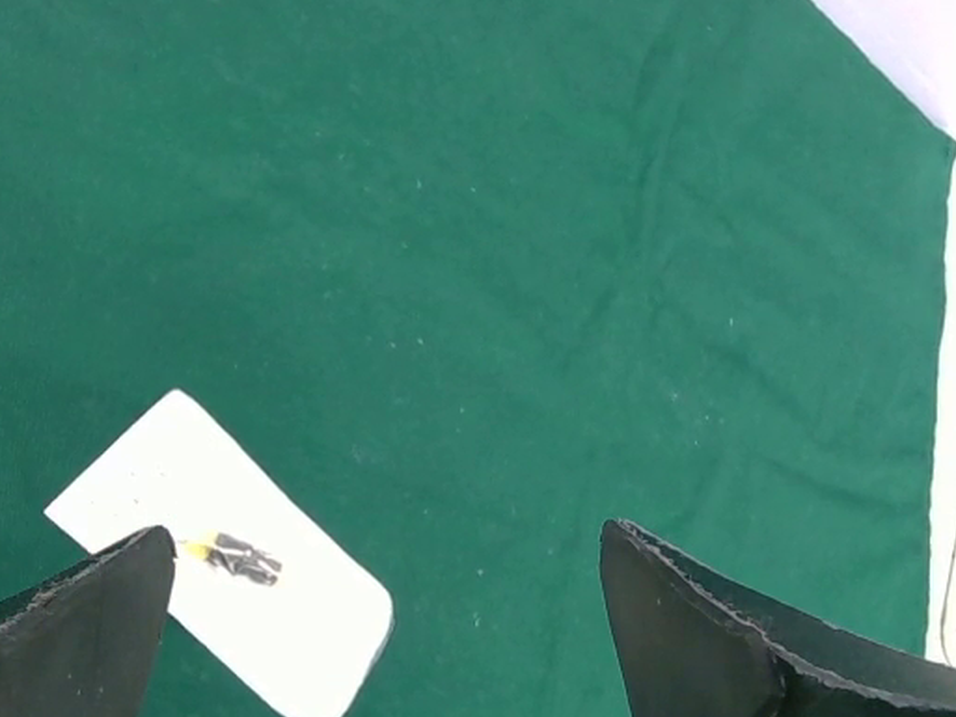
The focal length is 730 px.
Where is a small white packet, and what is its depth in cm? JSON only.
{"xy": [220, 559], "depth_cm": 23.4}
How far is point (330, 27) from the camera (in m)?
0.28
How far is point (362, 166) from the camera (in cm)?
27.9
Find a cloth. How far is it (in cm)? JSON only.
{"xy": [530, 261], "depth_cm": 31.7}
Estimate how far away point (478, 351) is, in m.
0.30
